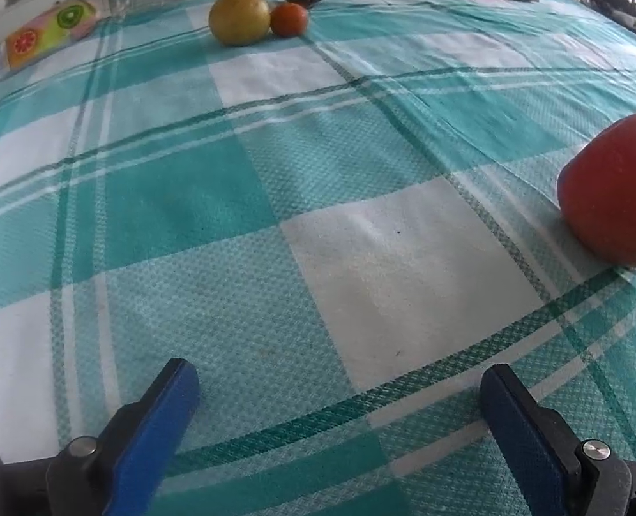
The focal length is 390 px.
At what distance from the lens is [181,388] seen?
0.101m

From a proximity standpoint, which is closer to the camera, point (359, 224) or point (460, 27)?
point (359, 224)

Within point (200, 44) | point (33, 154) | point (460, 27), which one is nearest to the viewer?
point (33, 154)

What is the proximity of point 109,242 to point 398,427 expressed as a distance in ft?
0.437

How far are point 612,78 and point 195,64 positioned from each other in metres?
0.381

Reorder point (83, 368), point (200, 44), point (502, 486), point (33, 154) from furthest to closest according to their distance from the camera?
point (200, 44), point (33, 154), point (83, 368), point (502, 486)

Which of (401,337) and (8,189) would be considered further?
(8,189)

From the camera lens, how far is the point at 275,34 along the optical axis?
282 millimetres

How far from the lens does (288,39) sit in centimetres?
27.9

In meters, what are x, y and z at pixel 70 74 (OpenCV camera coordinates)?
(-0.222, -0.162, 0.273)

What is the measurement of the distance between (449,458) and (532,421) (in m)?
0.031

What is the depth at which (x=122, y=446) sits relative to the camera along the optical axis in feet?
0.233

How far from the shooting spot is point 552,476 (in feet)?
0.204

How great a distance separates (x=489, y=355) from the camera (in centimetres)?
11.7

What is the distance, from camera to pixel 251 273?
14.0cm

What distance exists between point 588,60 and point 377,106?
0.930ft

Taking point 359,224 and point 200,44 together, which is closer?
point 359,224

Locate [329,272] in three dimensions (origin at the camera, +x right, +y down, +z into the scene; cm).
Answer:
(0.4, 0.5, 14.0)

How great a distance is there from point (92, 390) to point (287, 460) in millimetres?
69

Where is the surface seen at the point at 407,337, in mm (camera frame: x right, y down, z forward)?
(29, 26, 123)

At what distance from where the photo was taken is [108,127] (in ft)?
0.685

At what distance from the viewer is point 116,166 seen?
18.3 cm

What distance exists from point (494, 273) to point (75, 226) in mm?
180
